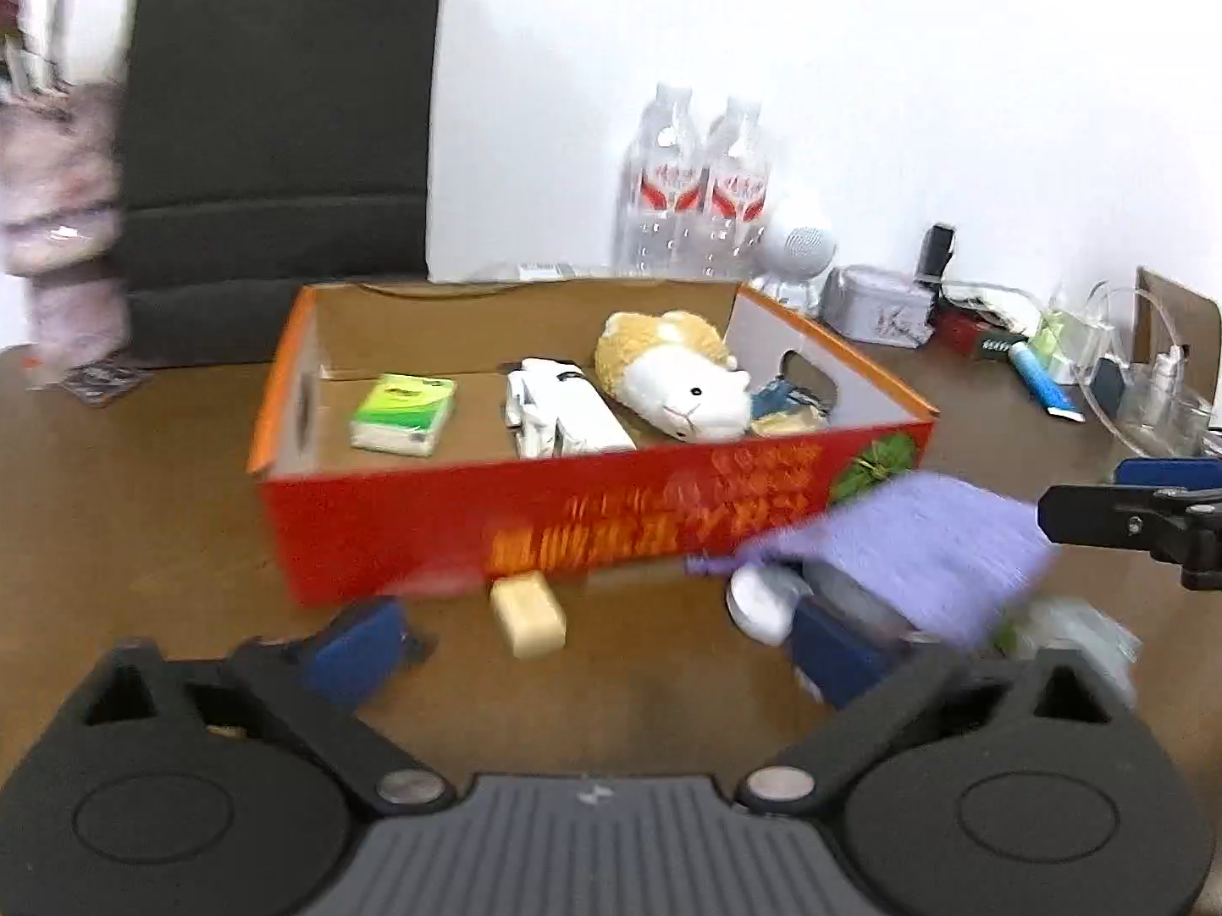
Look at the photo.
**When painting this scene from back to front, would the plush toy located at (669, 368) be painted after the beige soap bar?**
No.

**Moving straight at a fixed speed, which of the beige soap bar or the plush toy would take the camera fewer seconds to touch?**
The beige soap bar.

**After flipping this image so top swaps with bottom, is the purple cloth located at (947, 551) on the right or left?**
Right.

